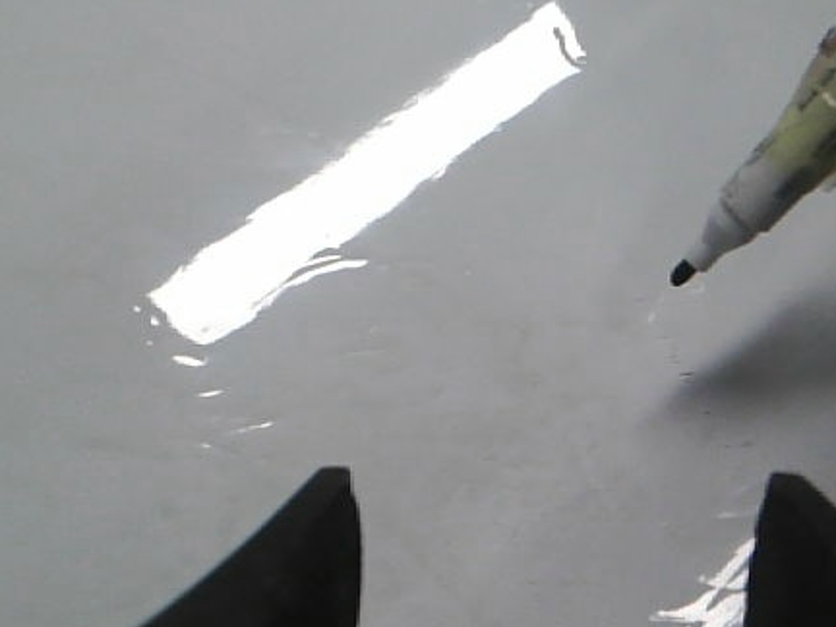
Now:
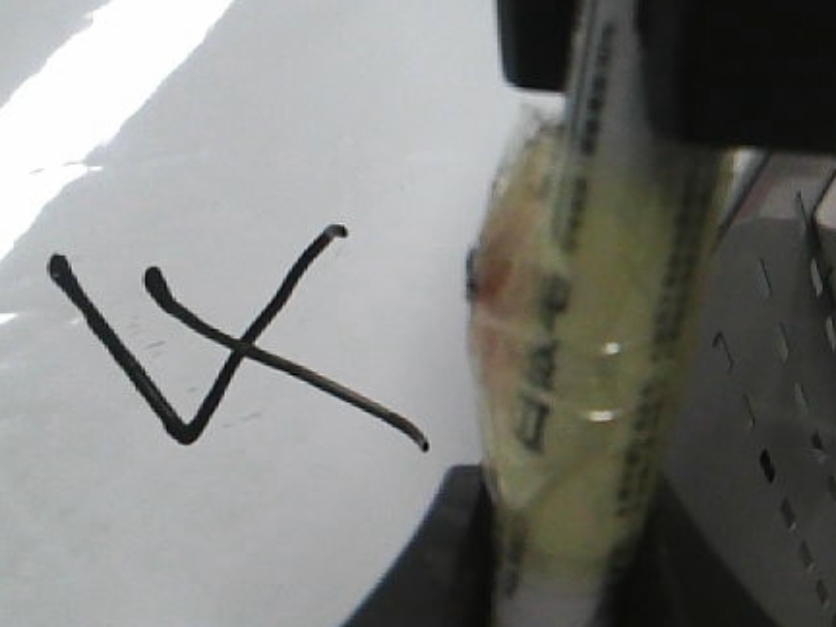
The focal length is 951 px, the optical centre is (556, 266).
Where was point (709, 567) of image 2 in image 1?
on the gripper
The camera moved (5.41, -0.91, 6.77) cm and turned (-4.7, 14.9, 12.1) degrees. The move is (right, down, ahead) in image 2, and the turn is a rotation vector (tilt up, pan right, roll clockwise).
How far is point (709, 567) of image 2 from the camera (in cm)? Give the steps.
In image 1: it moves with the camera, so can't triangulate
Estimated depth ≈ 9.1 cm
